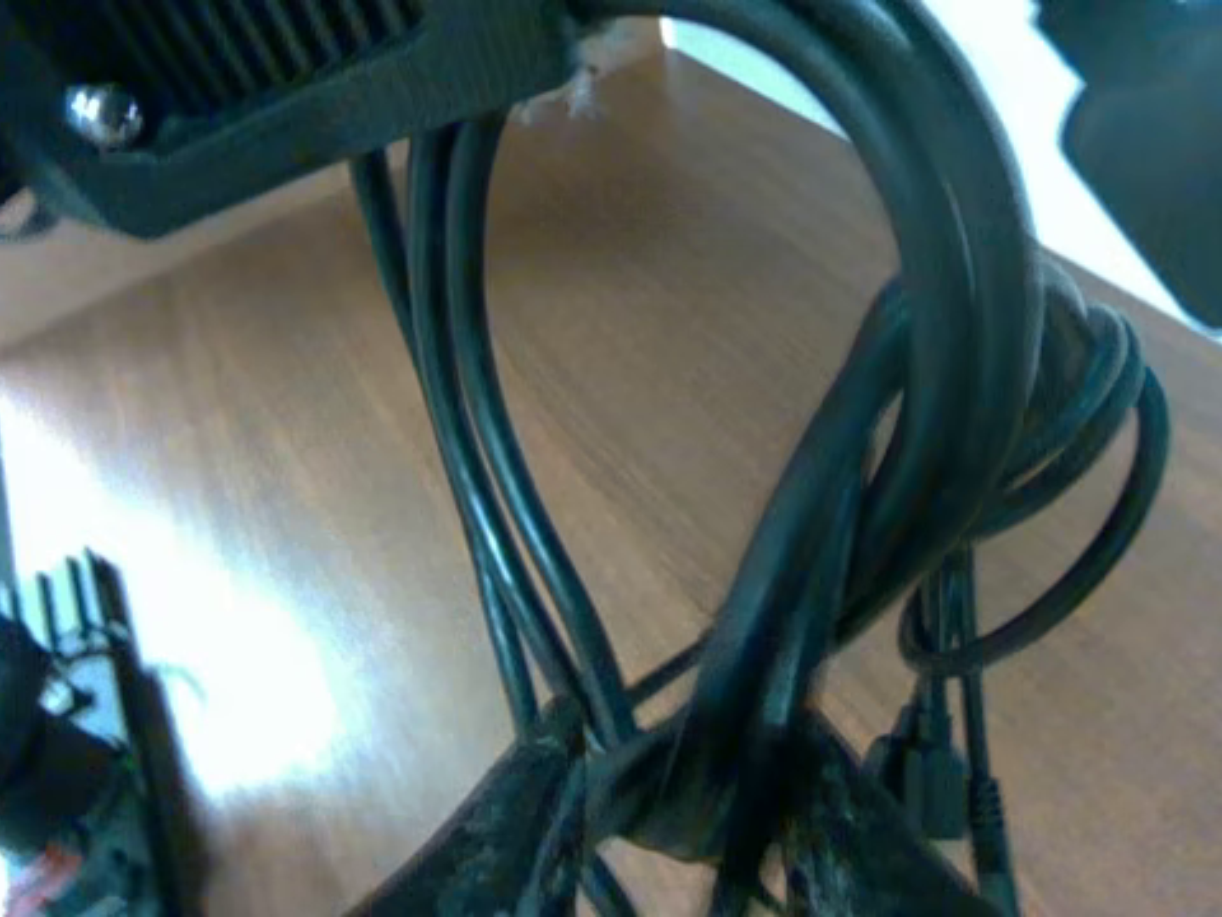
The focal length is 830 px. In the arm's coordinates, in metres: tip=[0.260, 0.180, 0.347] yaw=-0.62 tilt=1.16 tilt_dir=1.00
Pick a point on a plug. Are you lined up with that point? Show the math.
Plug: at (1215, 149)
Where the gripper would land, going straight down: (690, 760)
Offset right in the image ≈ 0.048 m
Offset up in the image ≈ 0.022 m
Image right, in the arm's axes = (cos(yaw), sin(yaw)) = (cos(-0.62), sin(-0.62)) = (0.814, -0.581)
Image up, in the arm's axes = (-sin(yaw), cos(yaw)) = (0.581, 0.814)
Move = offset right × image right + offset up × image up = 0.048 × (0.814, -0.581) + 0.022 × (0.581, 0.814) = (0.052, -0.010) m
Target = tip + move = (0.260, 0.180) + (0.052, -0.010) = (0.312, 0.170) m
Distance to move = √(0.052² + (-0.010)²) = 0.053 m
Lined up (within 0.02 m)? 0.053 ≥ 0.02, so no
